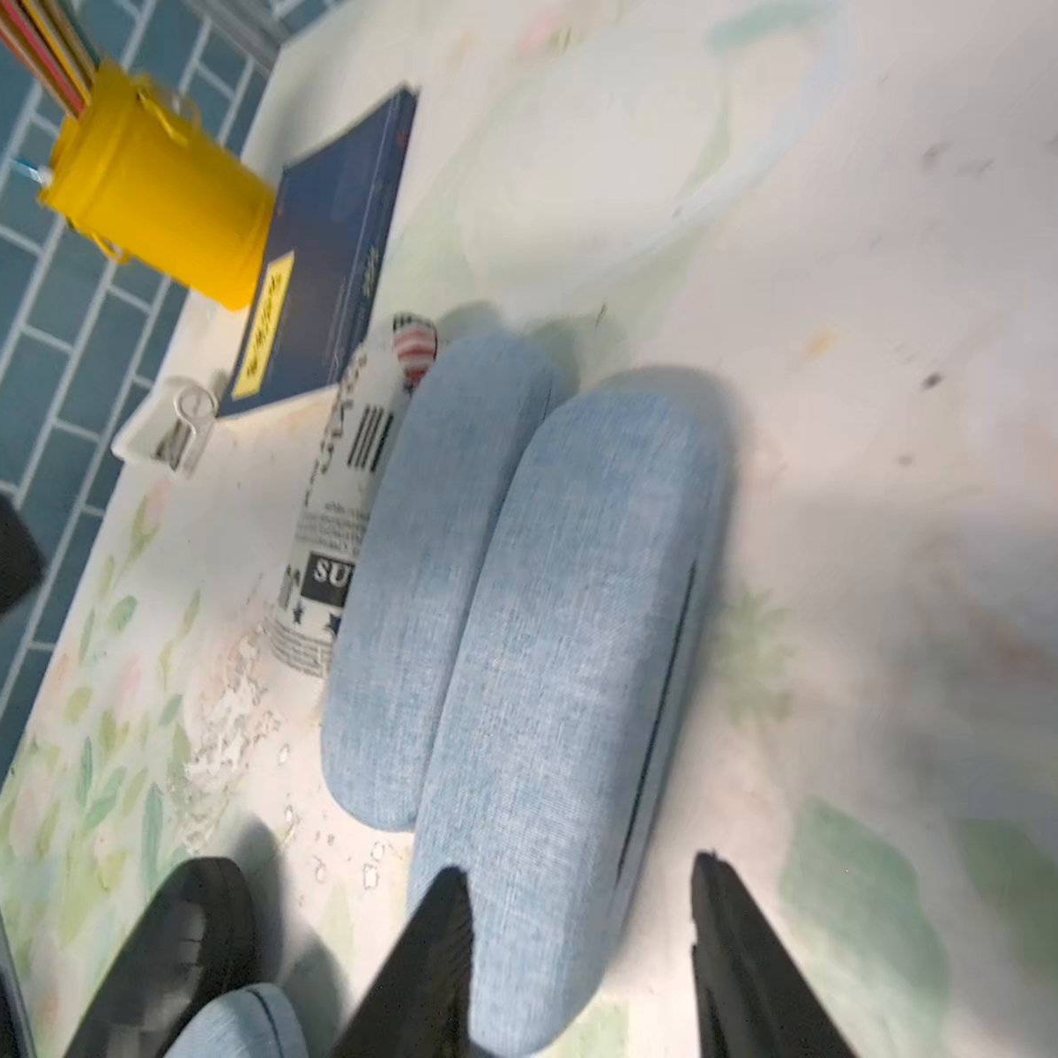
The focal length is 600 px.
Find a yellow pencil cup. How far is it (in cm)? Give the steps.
Location: (152, 189)
Endpoints: (128, 256), (206, 135)
Size in pixels = √((206 − 128)² + (256 − 135)²) = 144 px
Physical size ≈ 9.1 cm
Depth = focal length × physical size / size in pixels = 600 × 9.1 / 144 = 37.9 cm
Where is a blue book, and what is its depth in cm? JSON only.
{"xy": [335, 204], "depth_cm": 36.8}
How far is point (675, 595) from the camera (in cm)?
14.8
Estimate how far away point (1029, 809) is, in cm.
11.8
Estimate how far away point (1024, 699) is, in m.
0.123
